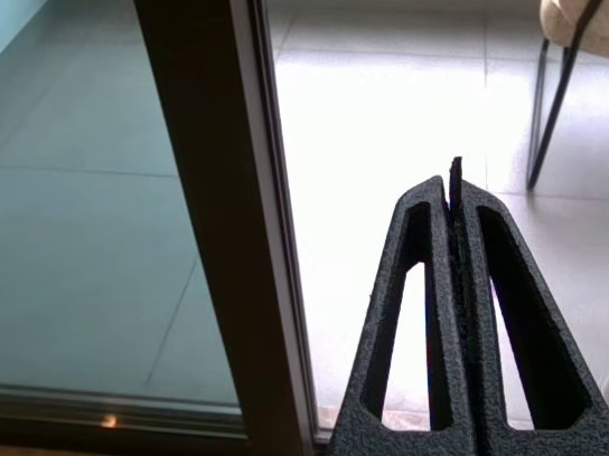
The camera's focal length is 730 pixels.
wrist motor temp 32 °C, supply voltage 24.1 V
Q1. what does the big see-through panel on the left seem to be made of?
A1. glass

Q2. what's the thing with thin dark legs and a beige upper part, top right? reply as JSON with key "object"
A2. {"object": "chair"}

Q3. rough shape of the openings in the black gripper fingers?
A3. long, tapered slots

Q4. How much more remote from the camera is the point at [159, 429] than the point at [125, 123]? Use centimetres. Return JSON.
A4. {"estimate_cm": 38.1}

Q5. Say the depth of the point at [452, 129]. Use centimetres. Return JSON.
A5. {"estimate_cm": 186.7}

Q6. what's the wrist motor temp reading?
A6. 32 °C

